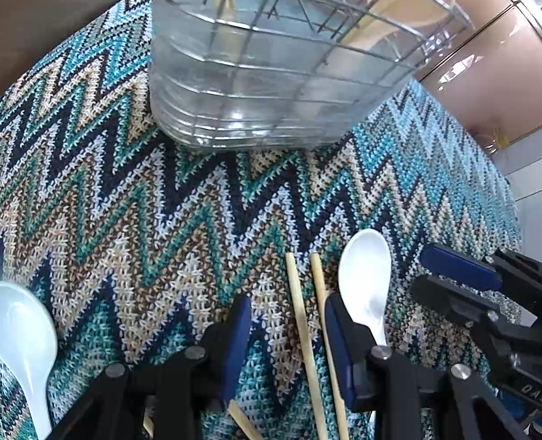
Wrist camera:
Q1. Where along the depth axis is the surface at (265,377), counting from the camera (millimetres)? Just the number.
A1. 129

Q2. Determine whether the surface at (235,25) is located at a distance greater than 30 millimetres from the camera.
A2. Yes

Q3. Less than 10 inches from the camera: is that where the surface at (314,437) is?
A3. Yes

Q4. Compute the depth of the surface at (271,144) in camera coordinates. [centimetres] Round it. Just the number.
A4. 17

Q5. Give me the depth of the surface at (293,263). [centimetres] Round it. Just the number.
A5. 15

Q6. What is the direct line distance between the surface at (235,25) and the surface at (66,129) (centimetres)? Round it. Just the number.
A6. 13

